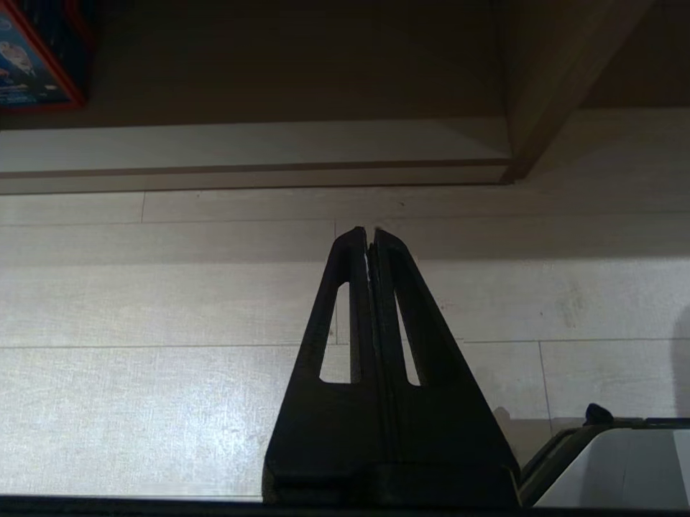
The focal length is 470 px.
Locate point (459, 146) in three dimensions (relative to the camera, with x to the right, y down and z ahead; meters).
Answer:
(0.166, -0.163, 0.684)

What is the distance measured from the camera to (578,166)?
0.756 metres

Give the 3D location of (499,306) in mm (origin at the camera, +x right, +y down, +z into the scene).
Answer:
(225, 69, 686)

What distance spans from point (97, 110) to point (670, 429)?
81.2cm

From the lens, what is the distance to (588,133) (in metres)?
0.776

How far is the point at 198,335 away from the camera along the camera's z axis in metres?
0.666

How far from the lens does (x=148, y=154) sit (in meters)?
0.681

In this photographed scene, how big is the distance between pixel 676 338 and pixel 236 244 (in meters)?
0.651

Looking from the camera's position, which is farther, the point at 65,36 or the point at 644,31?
the point at 644,31

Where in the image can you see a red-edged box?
(3, 53)

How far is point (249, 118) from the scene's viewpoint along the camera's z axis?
69.8 cm

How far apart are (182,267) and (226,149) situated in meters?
0.189

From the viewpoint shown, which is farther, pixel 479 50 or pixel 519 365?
pixel 479 50

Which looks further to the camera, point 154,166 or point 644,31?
point 644,31

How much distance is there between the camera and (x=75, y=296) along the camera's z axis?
68.4cm

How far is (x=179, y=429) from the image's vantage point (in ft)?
2.042

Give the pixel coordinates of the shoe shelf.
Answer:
(246, 144)

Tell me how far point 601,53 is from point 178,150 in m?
0.548

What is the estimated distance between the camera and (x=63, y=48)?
0.646m
